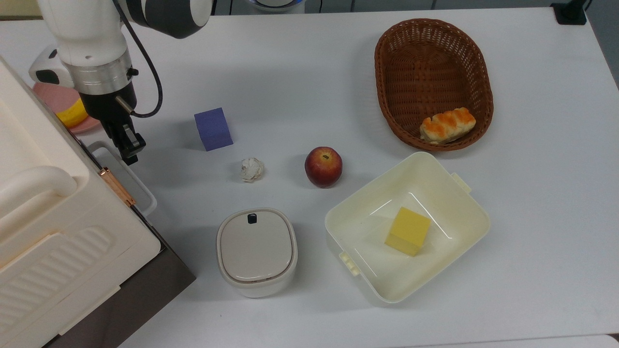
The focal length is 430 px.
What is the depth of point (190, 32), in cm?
58.5
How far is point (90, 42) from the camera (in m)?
0.53
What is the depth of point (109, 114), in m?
0.62
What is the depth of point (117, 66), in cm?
57.4
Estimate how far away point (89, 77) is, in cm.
56.3
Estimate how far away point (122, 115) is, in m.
0.64
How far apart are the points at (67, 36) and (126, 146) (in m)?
0.19
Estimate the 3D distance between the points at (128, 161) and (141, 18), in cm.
26.3
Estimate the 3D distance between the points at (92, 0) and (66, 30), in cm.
5.0
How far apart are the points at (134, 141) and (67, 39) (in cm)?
18.1
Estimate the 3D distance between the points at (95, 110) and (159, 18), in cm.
17.0
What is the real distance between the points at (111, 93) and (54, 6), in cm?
15.7
